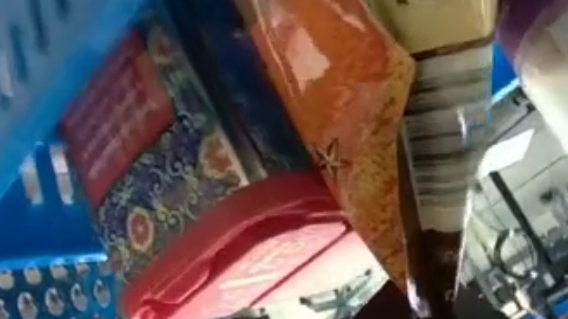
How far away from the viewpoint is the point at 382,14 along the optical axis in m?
0.071

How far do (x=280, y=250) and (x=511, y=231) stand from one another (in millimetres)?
3090

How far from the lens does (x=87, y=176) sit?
103 mm

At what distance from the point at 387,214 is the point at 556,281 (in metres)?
2.840

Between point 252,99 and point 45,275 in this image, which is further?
point 45,275

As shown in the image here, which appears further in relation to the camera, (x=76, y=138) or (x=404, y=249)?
(x=76, y=138)

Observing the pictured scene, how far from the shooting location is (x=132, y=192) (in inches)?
3.80

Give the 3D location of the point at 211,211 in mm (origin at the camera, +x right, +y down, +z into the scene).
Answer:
(-11, 8, 87)

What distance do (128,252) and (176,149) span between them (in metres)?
0.020

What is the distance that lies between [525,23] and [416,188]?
2.9 centimetres

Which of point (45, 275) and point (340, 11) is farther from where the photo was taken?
point (45, 275)

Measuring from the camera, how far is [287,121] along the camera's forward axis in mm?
88

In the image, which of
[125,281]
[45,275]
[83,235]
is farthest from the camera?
[45,275]

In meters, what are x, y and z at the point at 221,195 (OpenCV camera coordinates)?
(-0.009, 0.006, 0.087)

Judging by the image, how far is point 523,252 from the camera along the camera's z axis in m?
2.785

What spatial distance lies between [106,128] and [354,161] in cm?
4.4

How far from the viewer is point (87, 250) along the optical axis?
0.129m

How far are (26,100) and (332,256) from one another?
0.182ft

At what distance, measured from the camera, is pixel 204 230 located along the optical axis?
3.44 inches

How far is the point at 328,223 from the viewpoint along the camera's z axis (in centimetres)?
9.0

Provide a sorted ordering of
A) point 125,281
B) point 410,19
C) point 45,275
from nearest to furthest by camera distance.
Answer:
point 410,19, point 125,281, point 45,275

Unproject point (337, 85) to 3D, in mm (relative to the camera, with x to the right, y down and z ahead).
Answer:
(7, -10, 76)

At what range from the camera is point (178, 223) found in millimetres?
90
